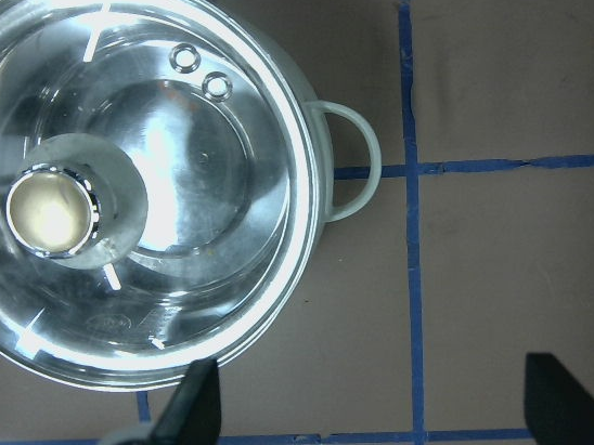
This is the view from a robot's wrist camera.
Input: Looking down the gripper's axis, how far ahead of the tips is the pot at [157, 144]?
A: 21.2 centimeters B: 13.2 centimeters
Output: A
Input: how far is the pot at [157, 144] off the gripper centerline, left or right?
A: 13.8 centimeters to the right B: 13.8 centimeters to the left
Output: B
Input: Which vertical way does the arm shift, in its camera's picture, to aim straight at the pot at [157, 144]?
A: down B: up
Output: B
